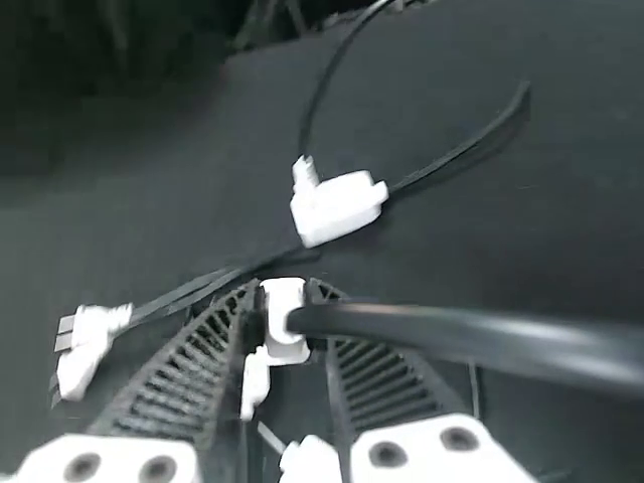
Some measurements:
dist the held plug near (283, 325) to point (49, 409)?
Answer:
That's roughly 23.7 centimetres.
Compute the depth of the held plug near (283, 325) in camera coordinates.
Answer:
12.7 centimetres or so.
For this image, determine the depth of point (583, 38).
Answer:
It's 31.6 centimetres away.
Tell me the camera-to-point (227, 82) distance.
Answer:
Its depth is about 41.2 centimetres.
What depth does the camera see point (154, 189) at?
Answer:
Estimated at 36.5 centimetres.
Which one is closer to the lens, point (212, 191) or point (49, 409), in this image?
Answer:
It's point (49, 409).
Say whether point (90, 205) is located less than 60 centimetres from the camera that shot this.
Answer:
yes
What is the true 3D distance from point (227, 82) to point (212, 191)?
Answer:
About 12.5 centimetres apart.
